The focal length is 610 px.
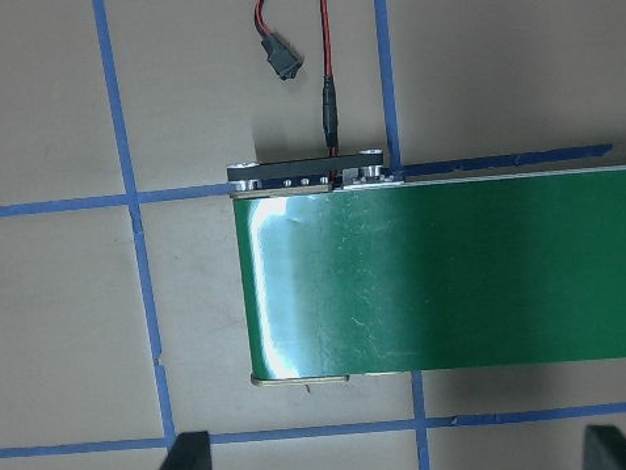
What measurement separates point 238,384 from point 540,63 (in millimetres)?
395

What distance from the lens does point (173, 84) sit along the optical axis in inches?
21.10

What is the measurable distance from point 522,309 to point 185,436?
0.376 m

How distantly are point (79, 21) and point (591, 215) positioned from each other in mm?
454

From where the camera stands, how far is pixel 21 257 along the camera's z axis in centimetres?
58.1

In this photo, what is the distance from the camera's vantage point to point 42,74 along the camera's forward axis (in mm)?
546

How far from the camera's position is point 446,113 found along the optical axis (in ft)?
1.694

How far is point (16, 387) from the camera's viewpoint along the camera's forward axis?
1.991 feet

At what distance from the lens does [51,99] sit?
1.802ft

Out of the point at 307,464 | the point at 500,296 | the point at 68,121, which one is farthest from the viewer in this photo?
the point at 307,464

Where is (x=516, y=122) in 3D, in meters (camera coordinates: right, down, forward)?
(0.174, -0.096, 0.512)

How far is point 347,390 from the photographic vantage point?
0.572 metres

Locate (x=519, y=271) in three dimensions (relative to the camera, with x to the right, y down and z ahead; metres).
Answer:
(0.159, 0.028, 0.463)

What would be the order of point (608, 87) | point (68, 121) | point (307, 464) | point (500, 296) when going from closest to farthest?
point (500, 296)
point (608, 87)
point (68, 121)
point (307, 464)

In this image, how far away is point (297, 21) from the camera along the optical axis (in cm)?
51.5

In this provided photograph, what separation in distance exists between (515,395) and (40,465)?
46.7cm

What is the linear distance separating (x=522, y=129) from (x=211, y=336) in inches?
13.27

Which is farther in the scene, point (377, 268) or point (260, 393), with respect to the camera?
point (260, 393)

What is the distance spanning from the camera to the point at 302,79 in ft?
1.718

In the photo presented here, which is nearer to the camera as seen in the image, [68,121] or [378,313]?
[378,313]

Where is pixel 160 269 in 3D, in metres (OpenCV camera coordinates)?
(-0.140, 0.032, 0.569)

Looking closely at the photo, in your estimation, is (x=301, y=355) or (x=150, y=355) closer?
(x=301, y=355)

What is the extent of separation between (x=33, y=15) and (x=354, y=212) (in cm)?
33.2
